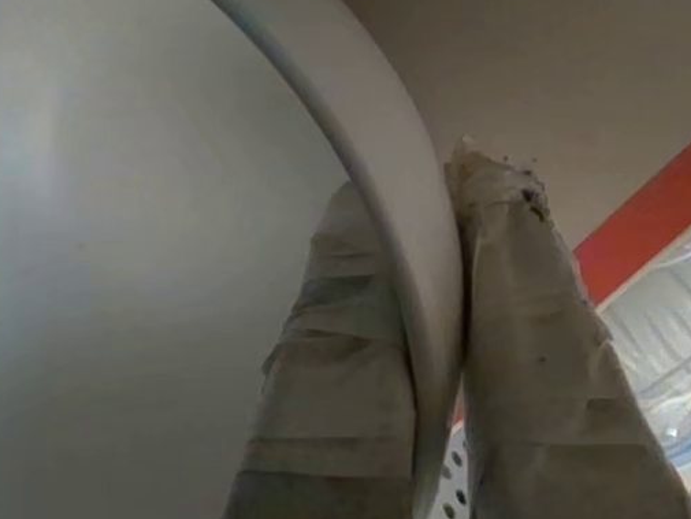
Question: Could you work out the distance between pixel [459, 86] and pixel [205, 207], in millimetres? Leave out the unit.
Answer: 53

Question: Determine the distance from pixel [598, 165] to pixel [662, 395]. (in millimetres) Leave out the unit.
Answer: 231

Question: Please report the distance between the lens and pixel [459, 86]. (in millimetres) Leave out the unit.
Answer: 152

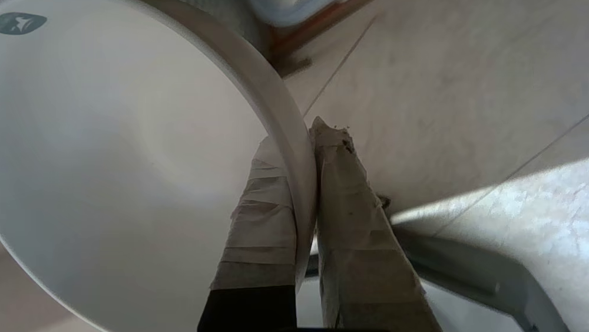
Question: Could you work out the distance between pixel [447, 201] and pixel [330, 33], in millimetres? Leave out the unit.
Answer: 362

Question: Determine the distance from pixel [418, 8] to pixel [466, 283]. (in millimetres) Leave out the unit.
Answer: 405

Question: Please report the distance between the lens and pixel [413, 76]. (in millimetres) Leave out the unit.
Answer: 634

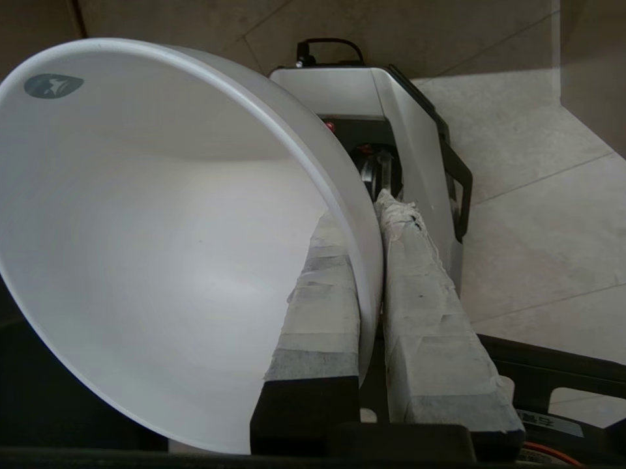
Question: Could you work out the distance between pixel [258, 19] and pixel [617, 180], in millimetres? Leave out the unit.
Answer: 958

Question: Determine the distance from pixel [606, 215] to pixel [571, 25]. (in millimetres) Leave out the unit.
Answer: 474

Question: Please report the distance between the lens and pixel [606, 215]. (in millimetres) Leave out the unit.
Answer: 969

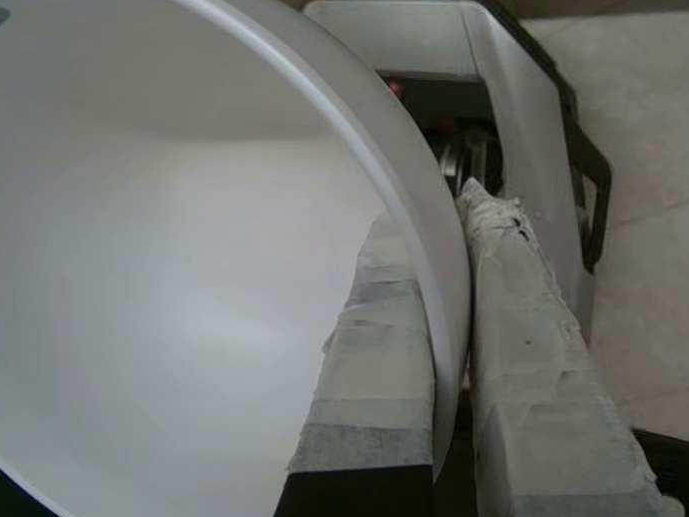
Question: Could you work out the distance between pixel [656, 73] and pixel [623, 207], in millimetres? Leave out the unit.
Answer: 218

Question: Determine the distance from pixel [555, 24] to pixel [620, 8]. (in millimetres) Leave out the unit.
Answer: 96

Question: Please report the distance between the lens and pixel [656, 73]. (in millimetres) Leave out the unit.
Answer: 930

